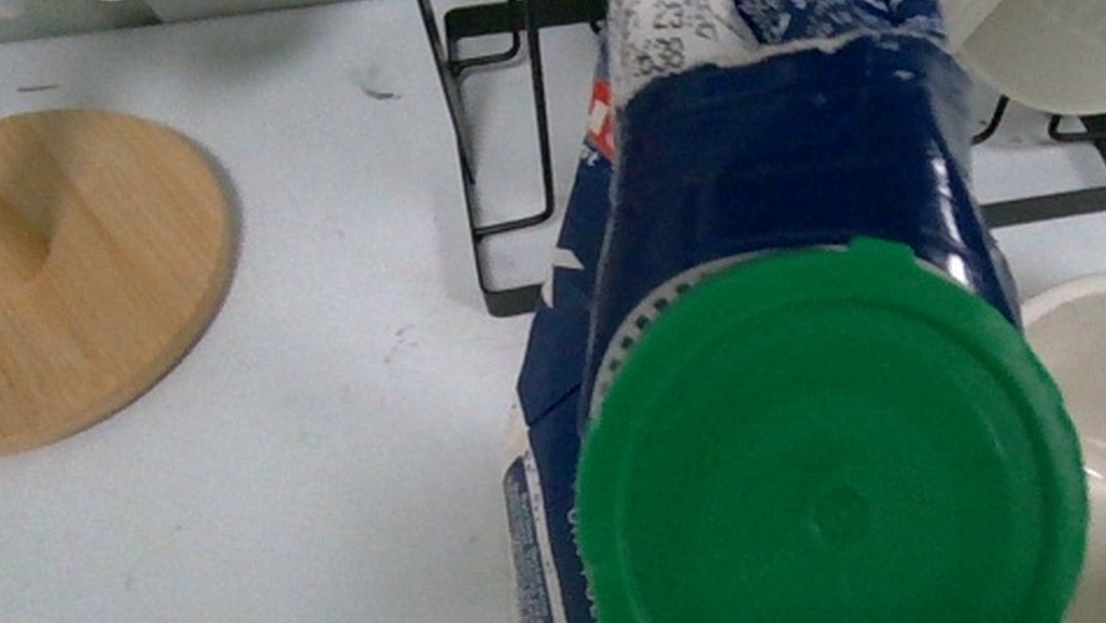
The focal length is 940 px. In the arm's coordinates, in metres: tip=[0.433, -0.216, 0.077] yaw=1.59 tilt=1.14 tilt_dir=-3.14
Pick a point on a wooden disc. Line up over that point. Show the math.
Wooden disc: at (57, 269)
Where the gripper would land: (767, 537)
Error right in the image ≈ -0.194 m
Error up in the image ≈ 0.137 m
Image right, in the arm's axes = (cos(yaw), sin(yaw)) = (cos(1.59), sin(1.59)) = (-0.019, 1.000)
Image up, in the arm's axes = (-sin(yaw), cos(yaw)) = (-1.000, -0.019)
Move = error right × image right + error up × image up = -0.194 × (-0.019, 1.000) + 0.137 × (-1.000, -0.019) = (-0.133, -0.197) m
New position = tip + move = (0.433, -0.216) + (-0.133, -0.197) = (0.300, -0.413) m
Distance to move = √((-0.133)² + (-0.197)²) = 0.238 m
Lined up before moving (within 0.02 m)? 0.238 ≥ 0.02, so no
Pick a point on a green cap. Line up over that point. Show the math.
Green cap: at (836, 540)
Where the gripper would land: (767, 537)
Error right in the image ≈ -0.002 m
Error up in the image ≈ -0.018 m
Image right, in the arm's axes = (cos(yaw), sin(yaw)) = (cos(1.59), sin(1.59)) = (-0.019, 1.000)
Image up, in the arm's axes = (-sin(yaw), cos(yaw)) = (-1.000, -0.019)
Move = error right × image right + error up × image up = -0.002 × (-0.019, 1.000) + (-0.018) × (-1.000, -0.019) = (0.018, -0.002) m
New position = tip + move = (0.433, -0.216) + (0.018, -0.002) = (0.451, -0.218) m
Distance to move = √(0.018² + (-0.002)²) = 0.018 m
Lined up before moving (within 0.02 m)? 0.018 < 0.02, so yes
